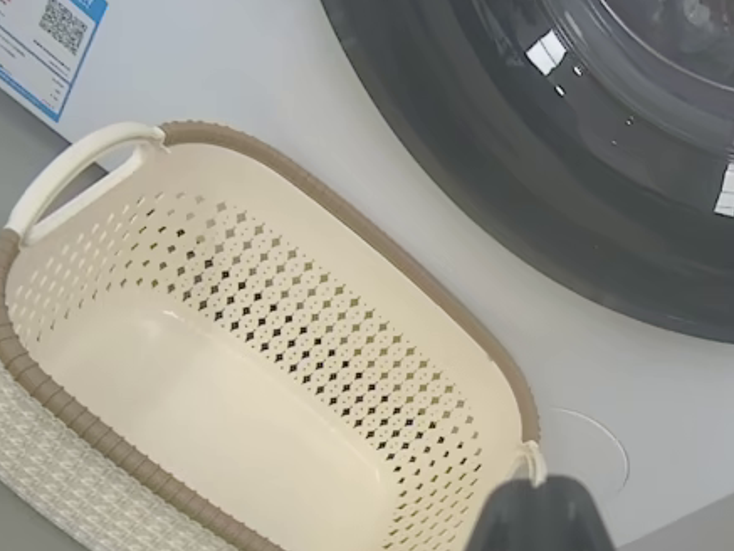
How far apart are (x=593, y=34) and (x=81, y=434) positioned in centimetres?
30.2

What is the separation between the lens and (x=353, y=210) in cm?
51.4

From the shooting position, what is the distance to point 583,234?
41.3cm

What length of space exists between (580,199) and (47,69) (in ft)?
1.07

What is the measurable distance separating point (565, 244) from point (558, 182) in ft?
0.11

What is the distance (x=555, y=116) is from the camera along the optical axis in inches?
16.02

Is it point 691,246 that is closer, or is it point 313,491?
point 691,246

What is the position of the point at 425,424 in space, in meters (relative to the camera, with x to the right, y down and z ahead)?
(0.039, 0.100, 0.551)

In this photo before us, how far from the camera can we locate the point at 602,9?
45.3 cm

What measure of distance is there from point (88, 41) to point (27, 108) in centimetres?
7.9

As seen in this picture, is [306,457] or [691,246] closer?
[691,246]

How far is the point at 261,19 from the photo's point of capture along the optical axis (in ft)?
1.53

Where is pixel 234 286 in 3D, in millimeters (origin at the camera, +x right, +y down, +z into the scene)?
(-81, 9, 557)

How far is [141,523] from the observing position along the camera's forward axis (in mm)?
390

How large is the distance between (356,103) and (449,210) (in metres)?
0.08

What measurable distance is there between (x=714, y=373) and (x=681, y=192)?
0.14 m

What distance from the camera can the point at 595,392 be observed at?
0.53 metres

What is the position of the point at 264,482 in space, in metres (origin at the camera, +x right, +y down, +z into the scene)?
(-0.063, 0.132, 0.535)

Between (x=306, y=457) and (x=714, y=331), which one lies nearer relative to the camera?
(x=714, y=331)

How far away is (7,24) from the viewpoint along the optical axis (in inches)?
21.19

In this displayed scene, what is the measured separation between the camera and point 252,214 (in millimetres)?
523
